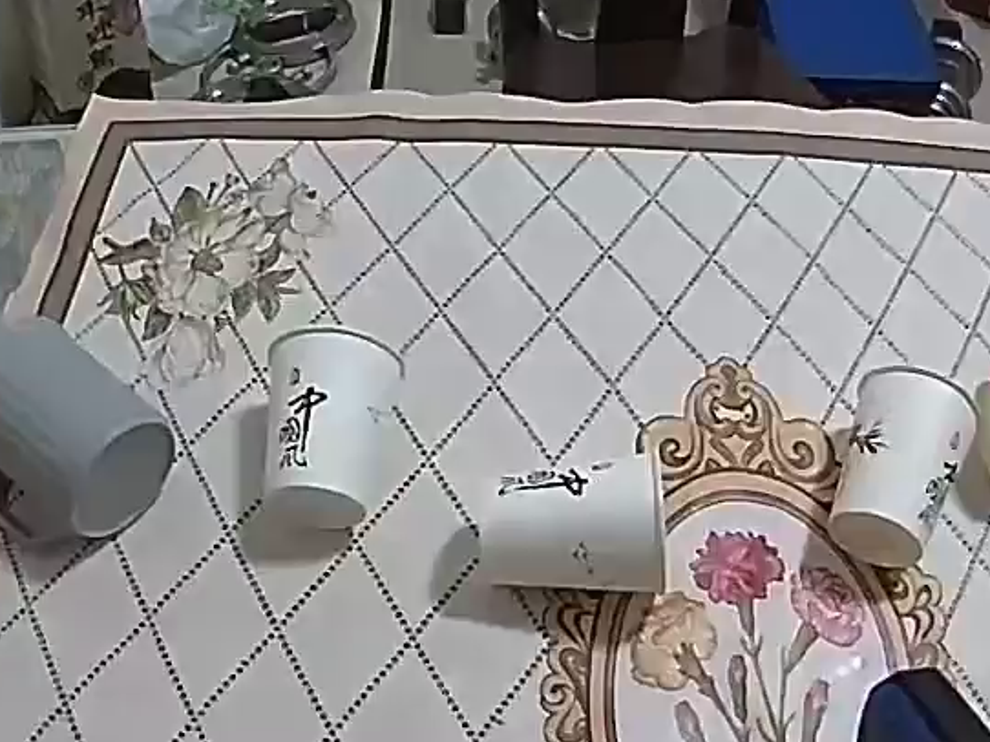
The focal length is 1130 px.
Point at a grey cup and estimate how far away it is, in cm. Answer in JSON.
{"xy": [83, 448], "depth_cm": 55.1}
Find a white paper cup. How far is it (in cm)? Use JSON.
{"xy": [914, 415], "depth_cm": 54.5}
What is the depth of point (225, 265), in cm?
72.8
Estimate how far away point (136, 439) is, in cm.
57.1
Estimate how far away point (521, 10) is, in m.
1.406
